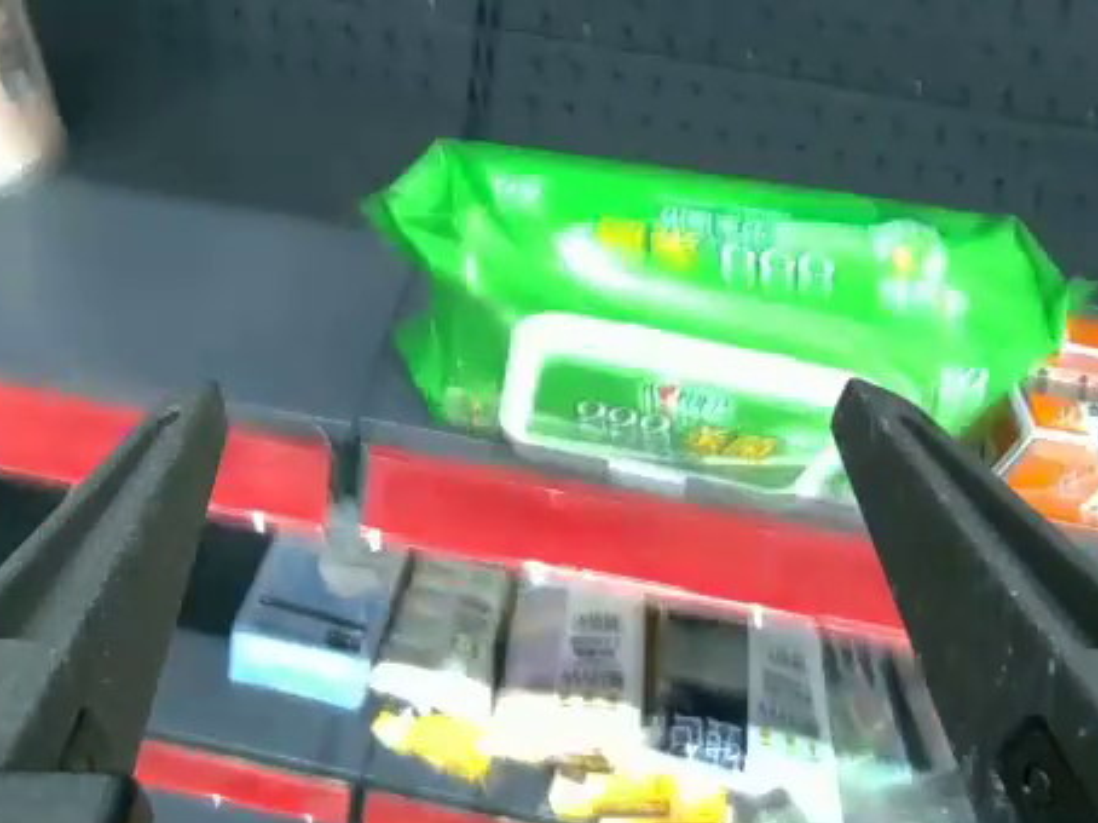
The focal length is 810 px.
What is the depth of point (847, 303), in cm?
23.9
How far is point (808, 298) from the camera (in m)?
0.24
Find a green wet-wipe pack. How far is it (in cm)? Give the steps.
Pixel: (651, 323)
Edge pixels: (432, 290), (1026, 373)
Apparent size = √((1026 - 432)² + (373 - 290)²) = 600 px
Actual size ≈ 17.8 cm
Distance from the camera = focal length × actual size / apparent size = 810 × 17.8 / 600 = 24.0 cm
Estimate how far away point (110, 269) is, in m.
0.38
